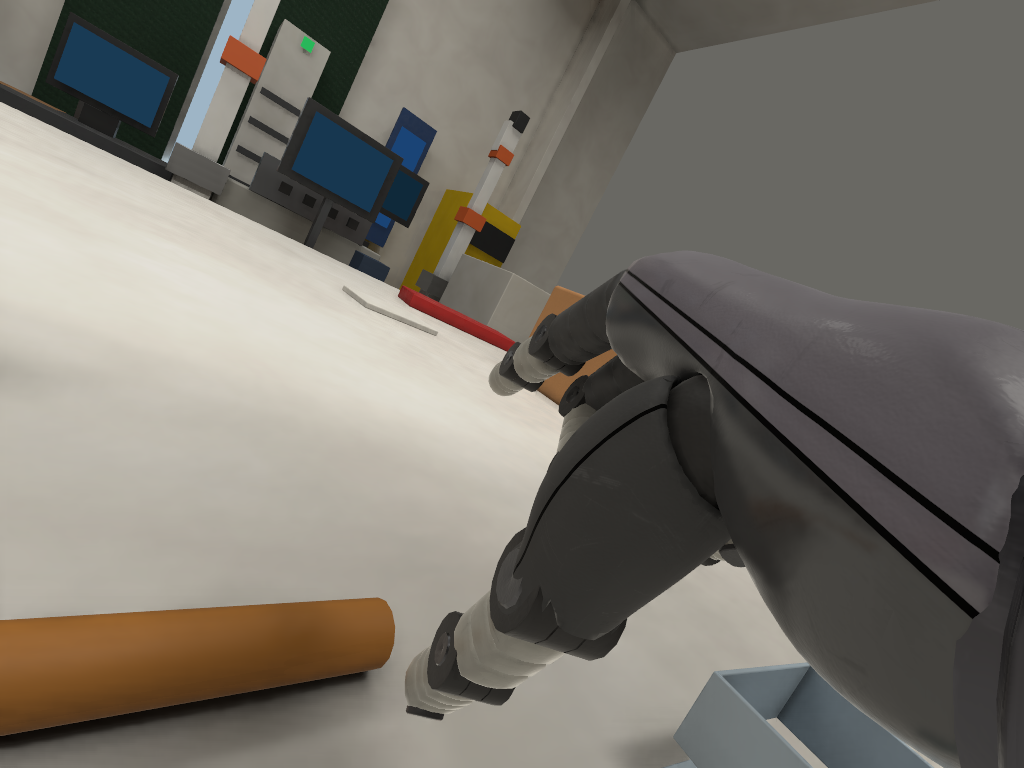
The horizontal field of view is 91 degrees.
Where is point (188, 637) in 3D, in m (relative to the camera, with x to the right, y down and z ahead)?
(-0.108, 0.085, 0.168)

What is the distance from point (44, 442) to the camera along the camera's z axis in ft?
0.871

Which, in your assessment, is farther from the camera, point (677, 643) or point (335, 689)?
point (677, 643)

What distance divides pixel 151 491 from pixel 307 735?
0.162 m

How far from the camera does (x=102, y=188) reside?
3.687 ft

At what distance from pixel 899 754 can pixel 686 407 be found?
332 mm

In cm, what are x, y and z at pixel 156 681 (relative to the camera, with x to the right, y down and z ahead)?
(-11.2, 9.4, 15.8)

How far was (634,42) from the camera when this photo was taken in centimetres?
559.7

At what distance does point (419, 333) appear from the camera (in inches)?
56.93

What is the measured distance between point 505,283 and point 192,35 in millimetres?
3016

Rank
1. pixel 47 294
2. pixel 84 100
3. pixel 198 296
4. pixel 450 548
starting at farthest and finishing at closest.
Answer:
pixel 84 100 → pixel 198 296 → pixel 47 294 → pixel 450 548

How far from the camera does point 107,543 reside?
0.224 m

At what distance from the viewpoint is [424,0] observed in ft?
14.579

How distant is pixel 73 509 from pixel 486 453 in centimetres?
44.5

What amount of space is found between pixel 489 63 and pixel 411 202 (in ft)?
7.271

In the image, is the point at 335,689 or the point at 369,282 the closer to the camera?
the point at 335,689

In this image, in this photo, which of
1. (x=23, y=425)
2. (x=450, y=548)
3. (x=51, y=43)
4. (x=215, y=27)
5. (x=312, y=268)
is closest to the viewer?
(x=23, y=425)

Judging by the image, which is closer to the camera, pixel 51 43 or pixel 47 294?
pixel 47 294

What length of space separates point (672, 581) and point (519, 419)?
882mm

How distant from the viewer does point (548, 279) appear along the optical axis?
6199 mm

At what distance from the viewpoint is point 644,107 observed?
5.972 m

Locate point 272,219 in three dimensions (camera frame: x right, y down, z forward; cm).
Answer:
(-143.2, -98.4, 299.9)

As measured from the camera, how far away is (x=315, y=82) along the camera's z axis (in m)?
3.894
